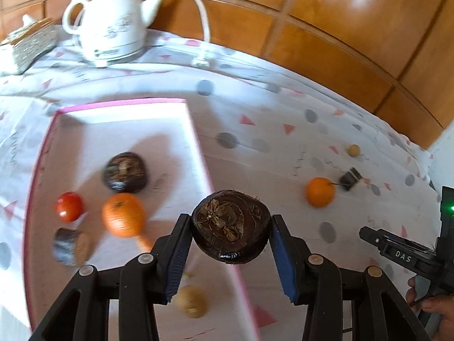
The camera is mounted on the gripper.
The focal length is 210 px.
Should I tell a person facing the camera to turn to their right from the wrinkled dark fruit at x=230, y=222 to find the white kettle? yes
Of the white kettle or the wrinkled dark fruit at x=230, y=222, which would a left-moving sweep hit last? the white kettle
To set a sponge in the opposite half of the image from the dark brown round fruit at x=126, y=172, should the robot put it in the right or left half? right
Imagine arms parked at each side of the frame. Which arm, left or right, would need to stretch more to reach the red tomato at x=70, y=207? right
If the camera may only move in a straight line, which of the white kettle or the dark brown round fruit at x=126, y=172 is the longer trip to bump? the white kettle
